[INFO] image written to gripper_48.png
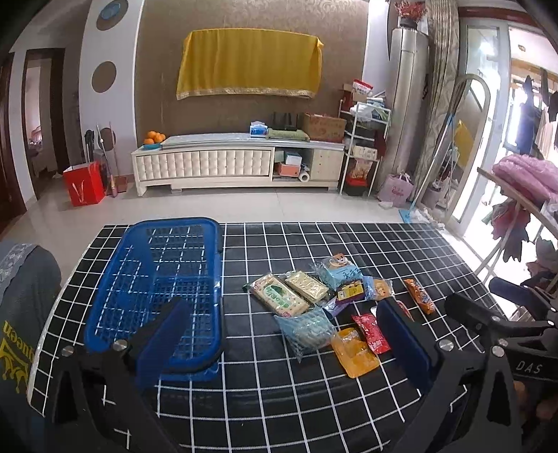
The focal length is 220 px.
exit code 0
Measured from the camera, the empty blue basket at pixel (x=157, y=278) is 396 millimeters away.
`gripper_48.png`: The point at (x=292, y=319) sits 319 millimeters from the camera.
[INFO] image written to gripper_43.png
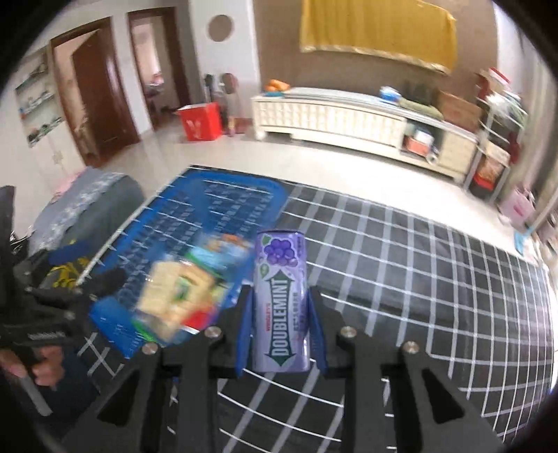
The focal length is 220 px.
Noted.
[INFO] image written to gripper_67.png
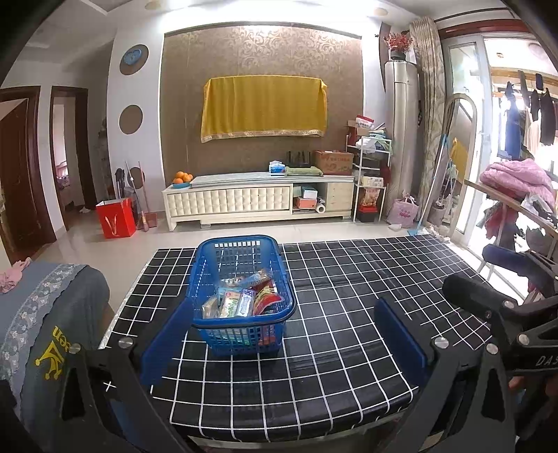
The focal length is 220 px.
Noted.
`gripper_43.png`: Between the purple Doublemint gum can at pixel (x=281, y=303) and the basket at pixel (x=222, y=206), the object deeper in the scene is the basket.
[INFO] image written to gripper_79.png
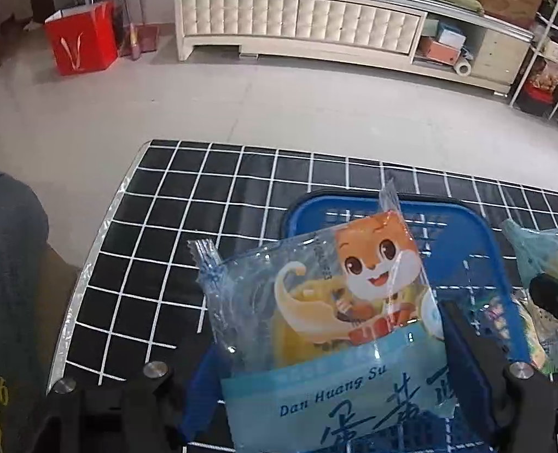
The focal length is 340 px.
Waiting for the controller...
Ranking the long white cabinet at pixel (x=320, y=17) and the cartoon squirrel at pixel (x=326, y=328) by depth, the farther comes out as the long white cabinet.
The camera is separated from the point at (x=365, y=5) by 1169 millimeters.
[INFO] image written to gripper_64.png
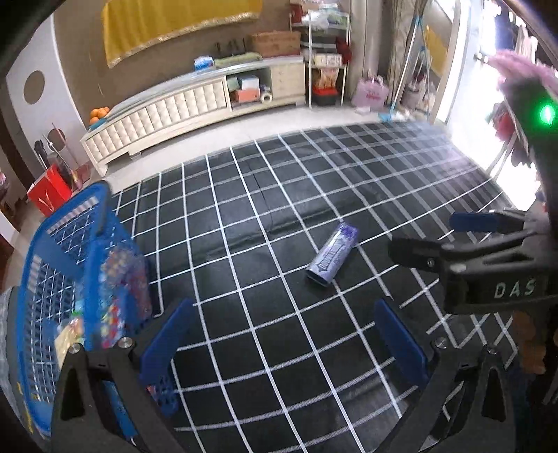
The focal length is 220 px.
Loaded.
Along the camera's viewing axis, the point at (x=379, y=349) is 181 millimeters out.
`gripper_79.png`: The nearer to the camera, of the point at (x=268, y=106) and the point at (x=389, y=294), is the point at (x=389, y=294).
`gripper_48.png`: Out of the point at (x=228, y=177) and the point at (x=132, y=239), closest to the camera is the point at (x=132, y=239).
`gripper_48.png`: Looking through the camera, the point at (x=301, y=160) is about 1777 millimeters away.
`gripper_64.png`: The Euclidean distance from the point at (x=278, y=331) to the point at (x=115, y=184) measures 1498 millimeters.
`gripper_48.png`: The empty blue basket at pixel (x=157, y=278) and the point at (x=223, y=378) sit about 248 millimeters from each other.
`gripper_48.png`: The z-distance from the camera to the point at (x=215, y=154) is 1529 millimeters.
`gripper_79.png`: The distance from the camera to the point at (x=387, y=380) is 87 millimeters.
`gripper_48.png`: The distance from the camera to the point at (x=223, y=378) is 258 millimeters.
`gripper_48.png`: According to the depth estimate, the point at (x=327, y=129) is 1629 millimeters from the camera.
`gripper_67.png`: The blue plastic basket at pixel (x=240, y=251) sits 518 millimeters from the camera.
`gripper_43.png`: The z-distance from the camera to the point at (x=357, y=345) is 66 millimeters.
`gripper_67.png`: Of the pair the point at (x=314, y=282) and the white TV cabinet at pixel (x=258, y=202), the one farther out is the white TV cabinet at pixel (x=258, y=202).
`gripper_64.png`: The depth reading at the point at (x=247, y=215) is 290 millimeters.
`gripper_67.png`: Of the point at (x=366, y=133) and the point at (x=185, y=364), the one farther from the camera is the point at (x=366, y=133).
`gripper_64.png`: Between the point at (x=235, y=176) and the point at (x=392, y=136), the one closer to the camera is the point at (x=235, y=176).
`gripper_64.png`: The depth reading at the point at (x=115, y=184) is 1090 millimeters.
